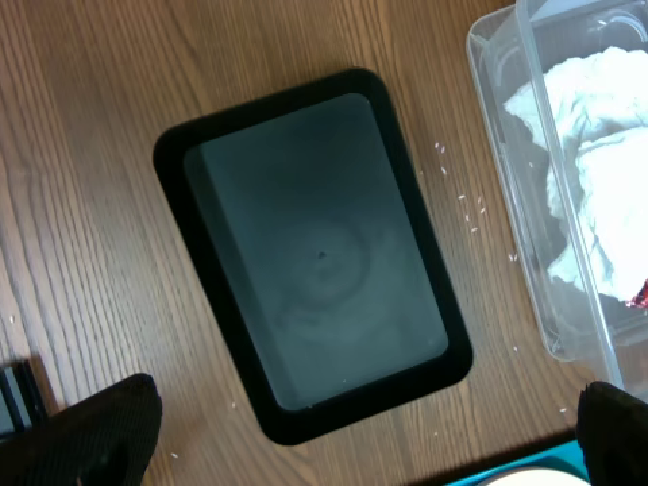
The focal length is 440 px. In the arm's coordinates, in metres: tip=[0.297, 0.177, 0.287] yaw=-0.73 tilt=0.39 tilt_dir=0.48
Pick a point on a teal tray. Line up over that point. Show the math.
Teal tray: at (560, 458)
Where the gripper would land: (322, 251)
Gap right in the image: about 0.231 m
Gap up in the image: about -0.205 m
Image right, in the arm's axes = (cos(yaw), sin(yaw)) = (cos(-0.73), sin(-0.73)) = (0.745, -0.667)
Image up, in the arm's axes = (-sin(yaw), cos(yaw)) = (0.667, 0.745)
Move = gap right * image right + gap up * image up = 0.231 * (0.745, -0.667) + (-0.205) * (0.667, 0.745) = (0.035, -0.307) m
Goal = tip + move = (0.297, 0.177) + (0.035, -0.307) = (0.332, -0.130) m
Length of the move = sqrt(0.035^2 + (-0.307)^2) = 0.309 m
Already lined up (within 0.02 m)? 0.309 >= 0.02, so no
